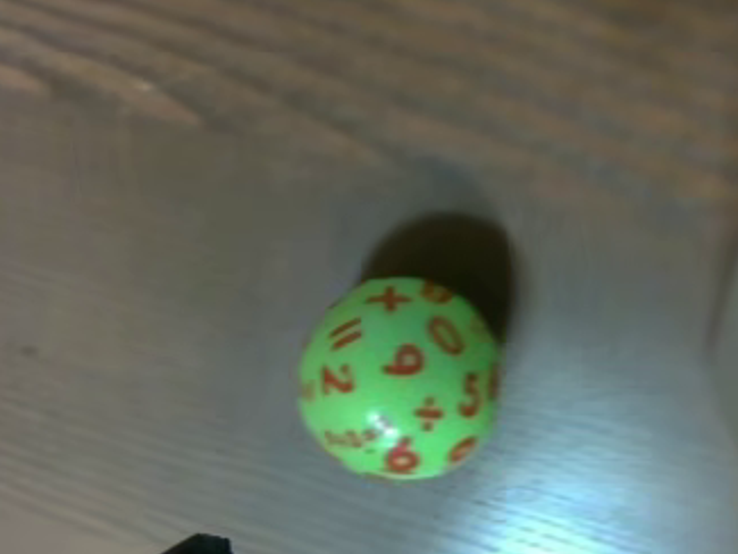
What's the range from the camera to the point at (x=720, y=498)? About 10.0in.
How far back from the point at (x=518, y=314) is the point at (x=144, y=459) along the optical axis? About 2.4in.
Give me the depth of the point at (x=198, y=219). About 11.7in.
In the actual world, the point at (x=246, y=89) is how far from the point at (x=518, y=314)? About 5.0in.
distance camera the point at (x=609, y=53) About 9.5in.
